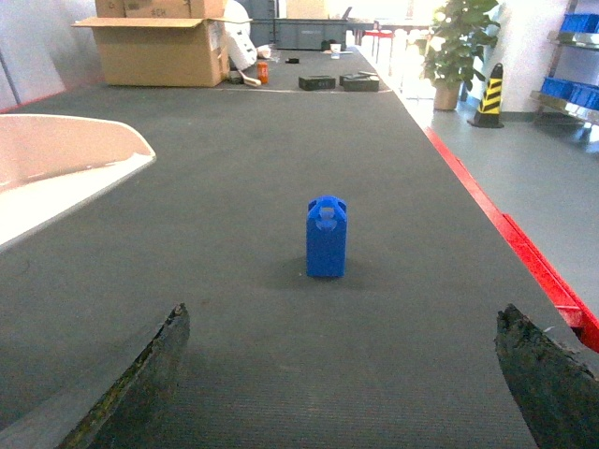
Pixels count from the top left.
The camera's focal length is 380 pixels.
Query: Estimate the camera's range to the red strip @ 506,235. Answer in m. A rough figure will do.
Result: 0.55 m
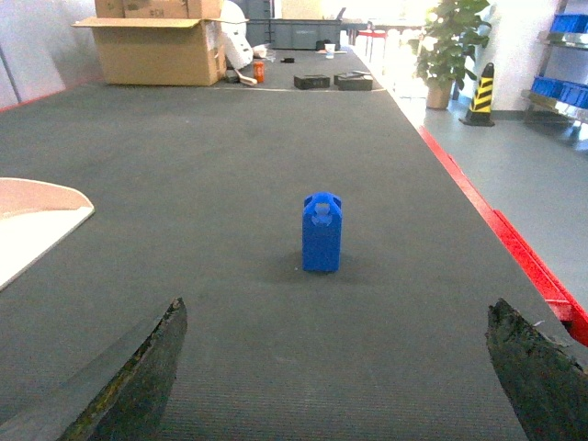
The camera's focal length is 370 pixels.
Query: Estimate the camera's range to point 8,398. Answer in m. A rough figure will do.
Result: 0.31 m
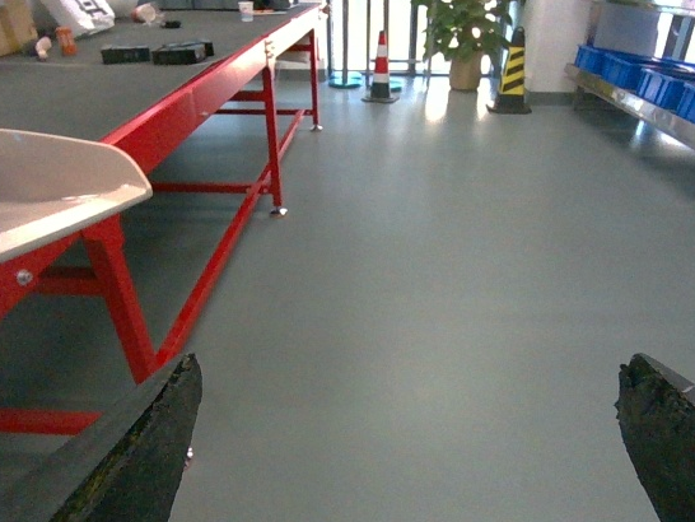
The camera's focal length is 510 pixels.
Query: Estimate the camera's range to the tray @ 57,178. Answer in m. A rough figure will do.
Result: 0.33 m
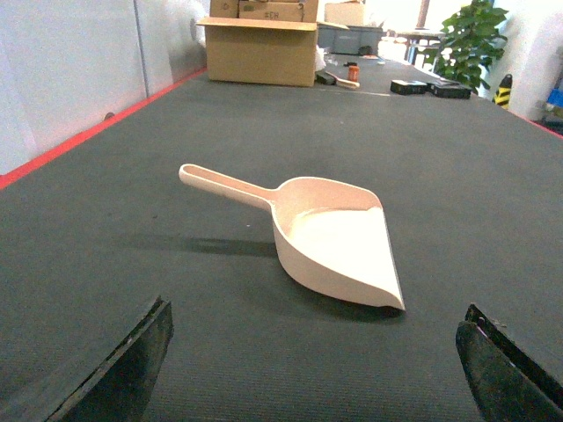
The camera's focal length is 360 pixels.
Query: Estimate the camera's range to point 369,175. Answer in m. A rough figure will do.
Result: 0.71 m
